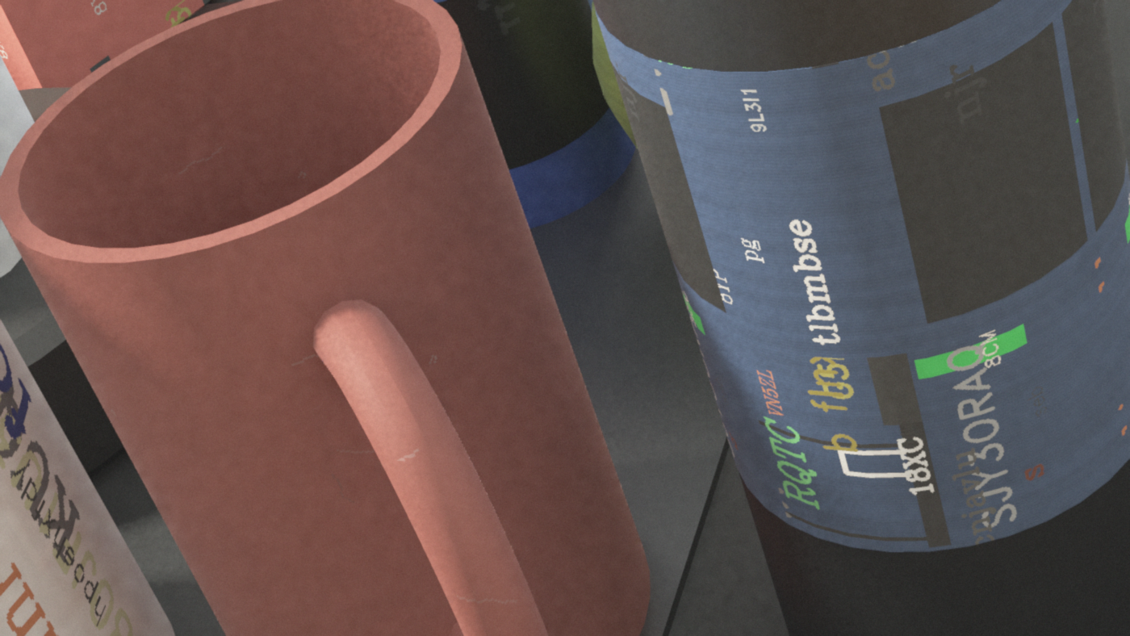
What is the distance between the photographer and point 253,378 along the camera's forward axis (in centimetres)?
26.6

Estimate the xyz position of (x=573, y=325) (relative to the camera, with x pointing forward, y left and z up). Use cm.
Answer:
(39.5, -0.2, -0.1)

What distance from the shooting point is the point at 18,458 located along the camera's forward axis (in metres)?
0.296

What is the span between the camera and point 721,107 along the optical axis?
0.233 meters

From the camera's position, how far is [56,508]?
30.4 centimetres

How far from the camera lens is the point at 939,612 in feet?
0.902

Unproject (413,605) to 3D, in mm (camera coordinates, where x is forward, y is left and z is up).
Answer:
(291, 21, -41)

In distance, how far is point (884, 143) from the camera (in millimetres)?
230

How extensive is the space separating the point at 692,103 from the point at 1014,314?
4.8 cm

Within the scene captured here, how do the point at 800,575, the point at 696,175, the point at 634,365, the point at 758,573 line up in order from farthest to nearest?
the point at 634,365
the point at 758,573
the point at 800,575
the point at 696,175

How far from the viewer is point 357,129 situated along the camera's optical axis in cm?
31.7

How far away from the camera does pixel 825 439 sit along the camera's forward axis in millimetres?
261

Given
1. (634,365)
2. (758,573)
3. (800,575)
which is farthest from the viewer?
(634,365)

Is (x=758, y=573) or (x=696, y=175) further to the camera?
(x=758, y=573)

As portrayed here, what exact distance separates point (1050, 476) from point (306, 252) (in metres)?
0.099

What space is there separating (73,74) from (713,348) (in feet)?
1.010

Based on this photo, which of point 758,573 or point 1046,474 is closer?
point 1046,474

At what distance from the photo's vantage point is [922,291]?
0.795ft

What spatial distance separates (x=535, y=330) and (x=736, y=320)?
42 mm

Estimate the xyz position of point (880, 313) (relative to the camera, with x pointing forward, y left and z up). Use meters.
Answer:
(0.245, -0.038, 0.001)

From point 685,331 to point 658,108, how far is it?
0.474 feet

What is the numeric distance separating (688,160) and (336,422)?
2.44 inches
